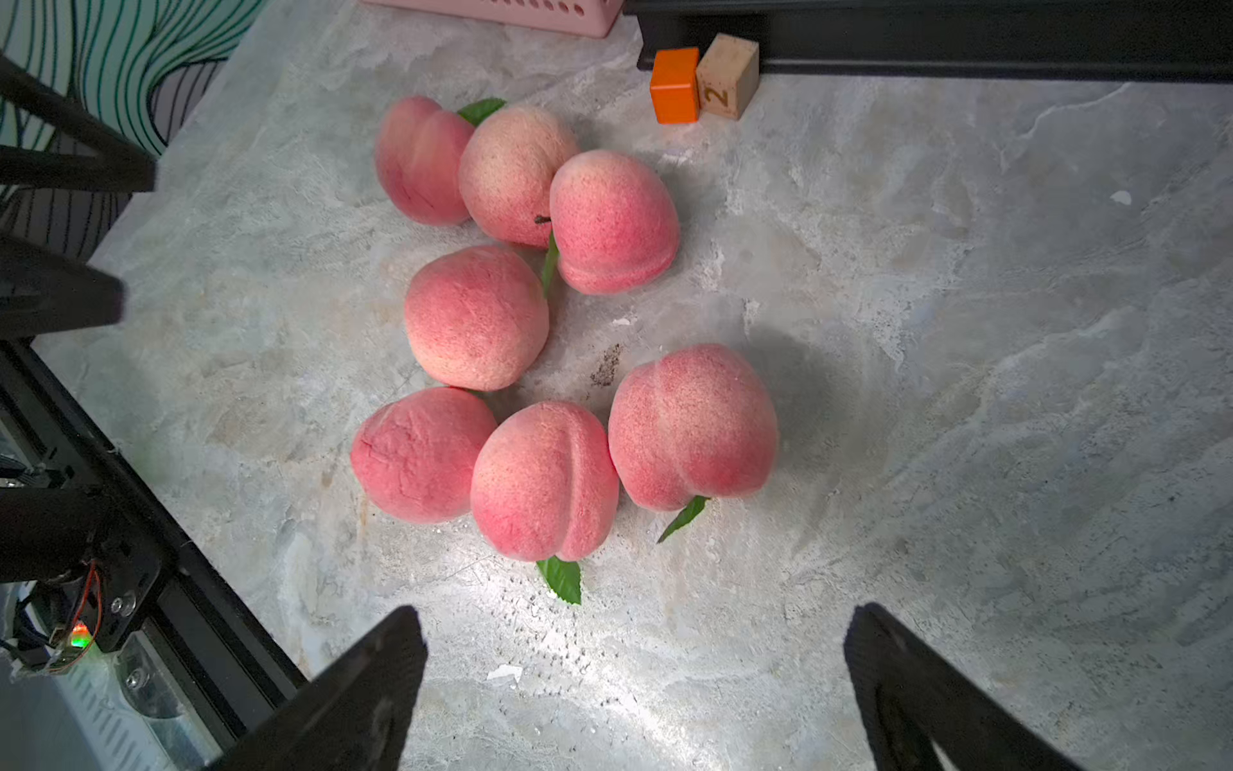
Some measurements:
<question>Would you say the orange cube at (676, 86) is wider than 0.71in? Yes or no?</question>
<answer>Yes</answer>
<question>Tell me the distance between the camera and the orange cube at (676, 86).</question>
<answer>About 11.0in</answer>
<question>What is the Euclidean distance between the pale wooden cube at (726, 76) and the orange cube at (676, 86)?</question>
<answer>About 1.2in</answer>
